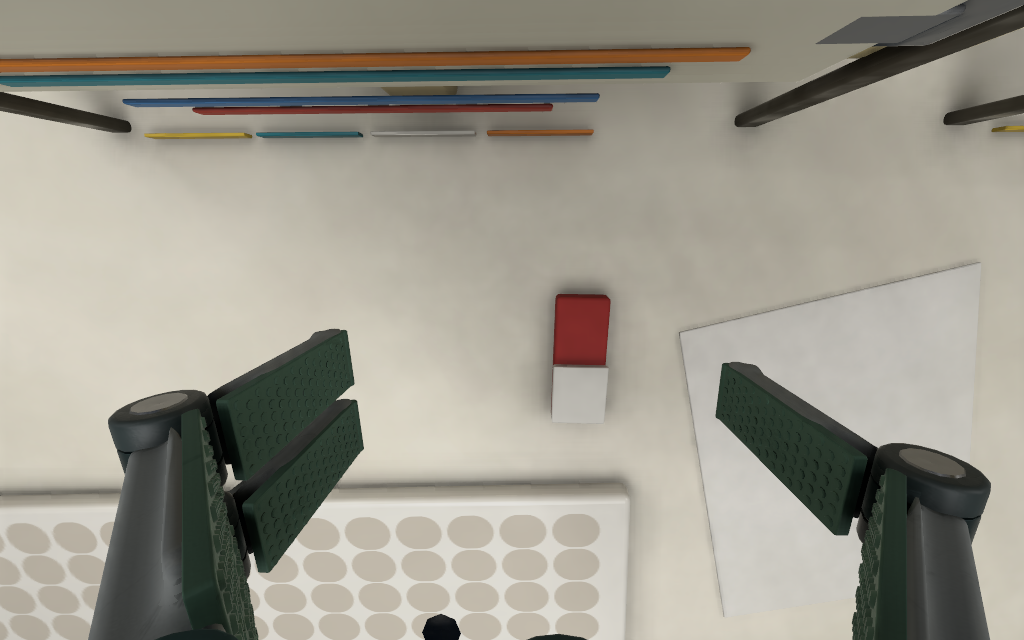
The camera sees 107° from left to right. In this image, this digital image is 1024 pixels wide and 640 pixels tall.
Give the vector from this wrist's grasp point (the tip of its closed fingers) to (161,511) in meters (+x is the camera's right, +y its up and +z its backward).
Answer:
(-0.075, -0.004, 0.102)

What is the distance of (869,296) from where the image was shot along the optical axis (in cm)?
35.3

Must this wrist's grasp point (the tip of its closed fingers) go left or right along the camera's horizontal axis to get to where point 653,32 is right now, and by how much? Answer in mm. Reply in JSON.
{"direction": "right", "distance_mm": 43}

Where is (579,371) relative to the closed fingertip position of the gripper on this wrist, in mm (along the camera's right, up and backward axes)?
(54, -16, -184)

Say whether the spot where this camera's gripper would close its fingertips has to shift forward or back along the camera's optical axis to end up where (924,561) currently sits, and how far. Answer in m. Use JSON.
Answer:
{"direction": "back", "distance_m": 0.102}

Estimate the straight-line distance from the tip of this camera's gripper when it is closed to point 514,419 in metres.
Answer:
0.244

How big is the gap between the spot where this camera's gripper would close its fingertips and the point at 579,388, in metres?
0.200

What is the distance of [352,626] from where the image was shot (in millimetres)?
457

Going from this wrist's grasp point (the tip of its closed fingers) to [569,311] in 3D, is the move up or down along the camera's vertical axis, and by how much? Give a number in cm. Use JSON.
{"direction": "up", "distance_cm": 4.0}

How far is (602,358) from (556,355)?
0.144 feet

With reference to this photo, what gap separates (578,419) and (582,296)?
12.1 centimetres

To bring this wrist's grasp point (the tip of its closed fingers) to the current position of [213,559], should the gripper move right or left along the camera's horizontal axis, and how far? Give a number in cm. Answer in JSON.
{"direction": "left", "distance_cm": 5.3}

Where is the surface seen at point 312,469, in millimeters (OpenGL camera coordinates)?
(-75, -56, -142)

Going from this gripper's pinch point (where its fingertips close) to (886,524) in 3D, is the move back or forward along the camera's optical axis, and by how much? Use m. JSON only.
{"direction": "back", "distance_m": 0.094}

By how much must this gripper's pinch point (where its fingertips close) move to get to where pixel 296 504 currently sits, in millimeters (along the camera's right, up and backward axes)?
(-85, -32, 41)

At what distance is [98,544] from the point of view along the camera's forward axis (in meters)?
0.436

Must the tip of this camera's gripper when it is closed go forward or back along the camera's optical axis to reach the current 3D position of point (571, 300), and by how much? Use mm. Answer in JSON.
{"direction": "forward", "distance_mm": 175}

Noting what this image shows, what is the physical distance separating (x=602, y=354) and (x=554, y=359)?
0.046 meters

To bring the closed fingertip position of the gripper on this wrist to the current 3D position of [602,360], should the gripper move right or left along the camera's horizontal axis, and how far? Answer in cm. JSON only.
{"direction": "right", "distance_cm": 7.7}

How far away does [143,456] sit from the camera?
8.9 centimetres
